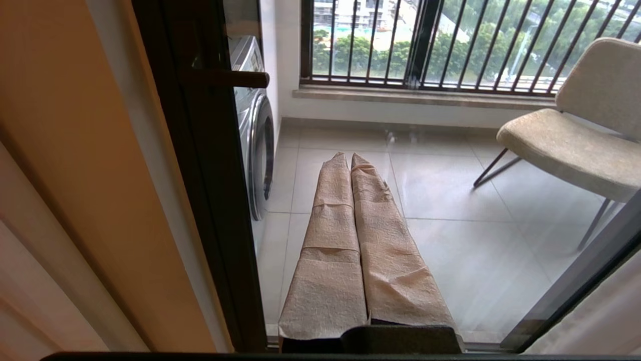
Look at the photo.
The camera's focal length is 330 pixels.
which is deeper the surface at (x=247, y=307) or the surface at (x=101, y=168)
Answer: The surface at (x=247, y=307).
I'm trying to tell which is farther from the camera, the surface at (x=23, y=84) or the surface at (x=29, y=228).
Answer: The surface at (x=29, y=228).
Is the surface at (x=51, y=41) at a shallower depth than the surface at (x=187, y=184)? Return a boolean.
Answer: True
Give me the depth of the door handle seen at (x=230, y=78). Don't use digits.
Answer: Seventeen inches.
